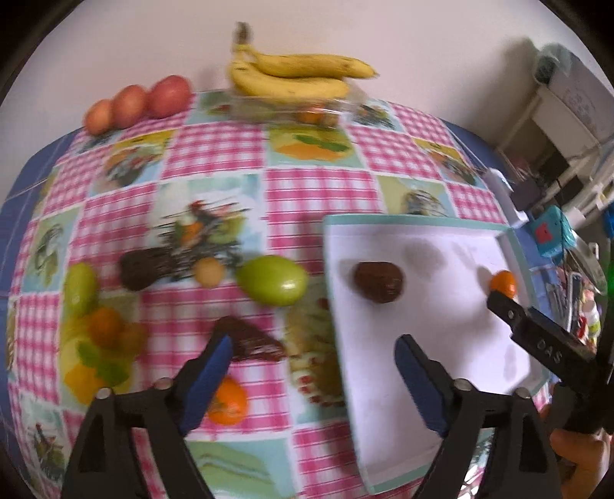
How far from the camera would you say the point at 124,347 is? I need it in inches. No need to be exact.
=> The point at 124,347 sits about 5 inches away.
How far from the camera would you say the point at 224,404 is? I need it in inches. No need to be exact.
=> The point at 224,404 sits about 5 inches away.
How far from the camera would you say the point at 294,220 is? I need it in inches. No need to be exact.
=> The point at 294,220 sits about 9 inches away.
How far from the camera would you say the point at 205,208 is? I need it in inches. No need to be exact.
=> The point at 205,208 sits about 8 inches away.
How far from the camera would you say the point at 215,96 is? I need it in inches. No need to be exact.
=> The point at 215,96 sits about 12 inches away.
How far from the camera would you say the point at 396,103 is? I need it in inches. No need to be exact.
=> The point at 396,103 sits about 15 inches away.
